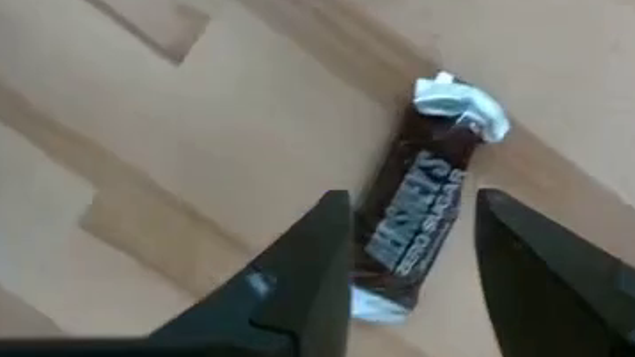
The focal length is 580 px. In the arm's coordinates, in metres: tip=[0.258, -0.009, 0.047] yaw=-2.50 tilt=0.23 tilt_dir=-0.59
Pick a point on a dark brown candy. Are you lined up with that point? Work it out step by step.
Dark brown candy: at (421, 201)
Spot straight below the gripper: (427, 167)
Gap right in the picture ~ -0.002 m
Gap up in the picture ~ -0.009 m
Picture right, in the arm's axes = (cos(yaw), sin(yaw)) = (cos(-2.50), sin(-2.50)) = (-0.801, -0.598)
Picture up, in the arm's axes = (-sin(yaw), cos(yaw)) = (0.598, -0.801)
Move = gap right * picture right + gap up * picture up = -0.002 * (-0.801, -0.598) + (-0.009) * (0.598, -0.801) = (-0.004, 0.008) m
Target = tip + move = (0.258, -0.009) + (-0.004, 0.008) = (0.254, -0.001) m
Distance to move = sqrt((-0.004)**2 + 0.008**2) = 0.009 m
Lined up (within 0.02 m)? 0.009 < 0.02, so yes
